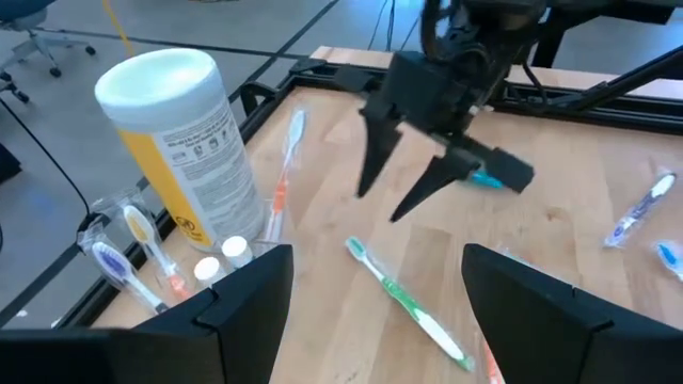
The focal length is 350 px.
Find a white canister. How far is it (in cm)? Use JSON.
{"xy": [160, 92], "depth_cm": 28.4}
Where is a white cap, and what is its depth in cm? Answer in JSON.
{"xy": [209, 272], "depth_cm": 29.8}
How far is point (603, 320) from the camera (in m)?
0.06
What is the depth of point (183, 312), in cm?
6.4
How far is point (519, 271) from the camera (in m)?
0.08
